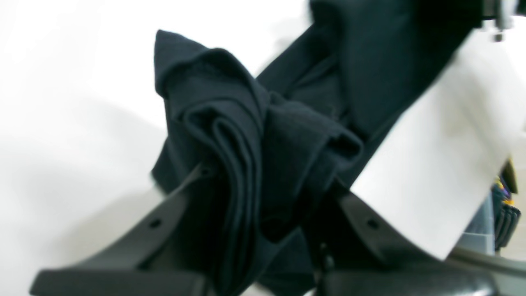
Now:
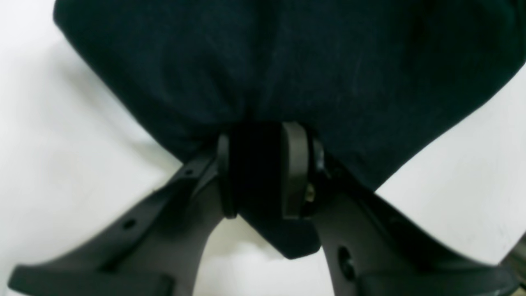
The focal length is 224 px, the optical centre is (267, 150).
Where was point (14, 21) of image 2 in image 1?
[125, 191]
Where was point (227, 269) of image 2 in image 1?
out of view
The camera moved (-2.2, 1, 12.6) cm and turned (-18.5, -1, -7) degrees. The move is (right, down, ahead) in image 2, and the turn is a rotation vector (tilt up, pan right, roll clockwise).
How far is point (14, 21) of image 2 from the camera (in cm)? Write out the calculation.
Match in image 1: (125, 191)
Lens distortion: too large to triangulate
Depth by eye: about 10.0 cm
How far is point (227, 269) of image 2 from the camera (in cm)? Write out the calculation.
Match in image 1: out of view, so can't triangulate
Depth by eye: about 13.4 cm
